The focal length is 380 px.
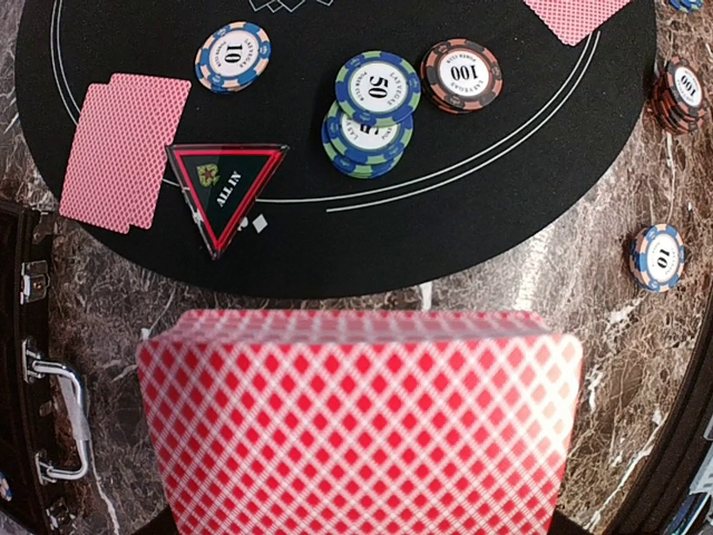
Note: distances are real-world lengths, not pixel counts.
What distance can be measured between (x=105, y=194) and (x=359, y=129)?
15.5cm

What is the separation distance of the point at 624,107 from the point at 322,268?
0.203 metres

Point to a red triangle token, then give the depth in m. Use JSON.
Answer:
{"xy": [226, 192], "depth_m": 0.189}

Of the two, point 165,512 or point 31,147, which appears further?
point 31,147

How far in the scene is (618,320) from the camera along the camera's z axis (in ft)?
0.617

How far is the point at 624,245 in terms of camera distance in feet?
0.602

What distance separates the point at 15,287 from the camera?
176mm

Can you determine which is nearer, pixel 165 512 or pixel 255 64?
pixel 165 512

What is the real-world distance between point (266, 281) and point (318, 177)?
59 millimetres

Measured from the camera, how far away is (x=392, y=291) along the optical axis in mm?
193

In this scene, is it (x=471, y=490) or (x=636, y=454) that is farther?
(x=636, y=454)

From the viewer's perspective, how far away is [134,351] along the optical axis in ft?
0.686

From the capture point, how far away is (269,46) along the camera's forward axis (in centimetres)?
17.3

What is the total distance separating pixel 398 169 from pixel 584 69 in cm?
13.1

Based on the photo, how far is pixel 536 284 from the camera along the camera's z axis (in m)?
0.190

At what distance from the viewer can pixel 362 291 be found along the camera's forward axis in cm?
19.4

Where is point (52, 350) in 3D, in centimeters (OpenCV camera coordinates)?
(-21.2, 5.9, 21.5)

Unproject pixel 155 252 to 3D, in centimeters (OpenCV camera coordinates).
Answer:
(-10.8, -0.9, 19.8)
